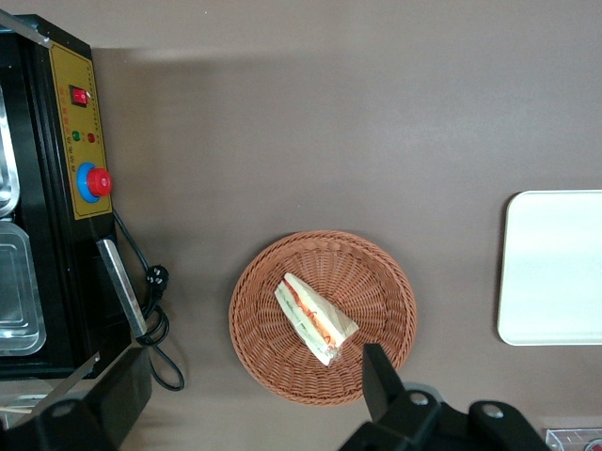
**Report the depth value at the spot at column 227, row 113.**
57.1 cm

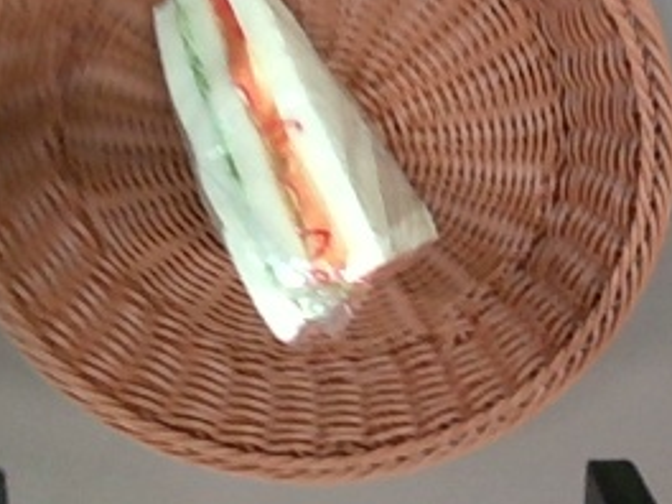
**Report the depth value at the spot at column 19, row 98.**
41.0 cm

